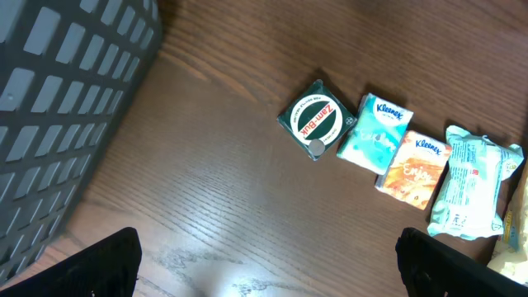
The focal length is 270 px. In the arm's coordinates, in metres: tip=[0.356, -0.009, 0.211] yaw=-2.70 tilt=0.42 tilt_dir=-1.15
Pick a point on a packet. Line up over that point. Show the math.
Packet: at (484, 163)
Where the gripper would land: (263, 171)
Gap right in the picture ≈ 0.231 m
Gap up in the picture ≈ 0.014 m
Picture right, in the arm's axes = (cos(yaw), sin(yaw)) = (cos(-2.70), sin(-2.70)) = (-0.904, -0.427)
Picture up, in the arm's axes = (-sin(yaw), cos(yaw)) = (0.427, -0.904)
Move = gap right × picture right + gap up × picture up = 0.231 × (-0.904, -0.427) + 0.014 × (0.427, -0.904) = (-0.203, -0.111) m
Target = tip + move = (0.356, -0.009) + (-0.203, -0.111) = (0.153, -0.120) m
Distance to move = √((-0.203)² + (-0.111)²) = 0.231 m
Lined up to begin with (within 0.02 m)? 0.231 ≥ 0.02, so no
